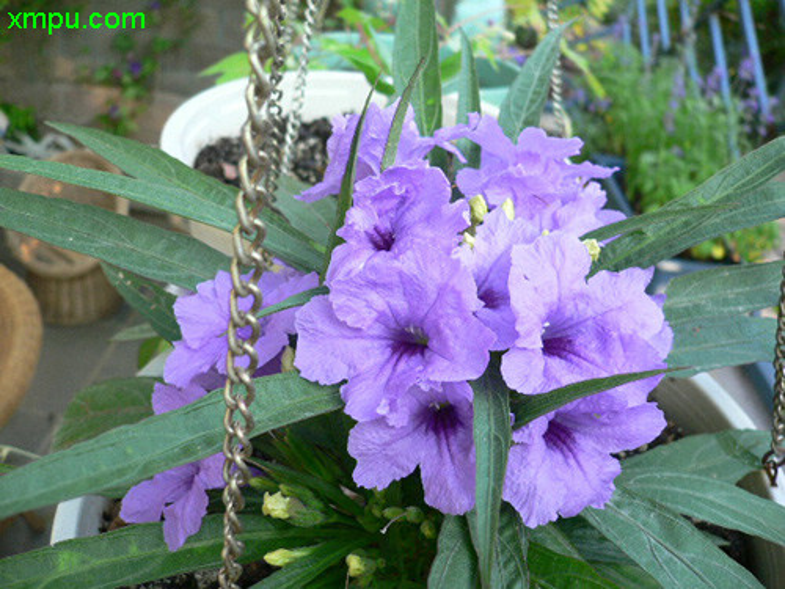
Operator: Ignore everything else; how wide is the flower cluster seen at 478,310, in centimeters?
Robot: 12.1 cm
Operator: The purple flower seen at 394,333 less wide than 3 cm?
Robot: no
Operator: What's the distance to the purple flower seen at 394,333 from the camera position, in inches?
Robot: 12.5 in
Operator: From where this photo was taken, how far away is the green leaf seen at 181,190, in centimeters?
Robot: 34.0 cm
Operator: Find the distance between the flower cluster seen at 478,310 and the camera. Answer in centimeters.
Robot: 31.6 cm
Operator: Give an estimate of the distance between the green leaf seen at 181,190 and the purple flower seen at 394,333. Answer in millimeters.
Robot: 78 mm
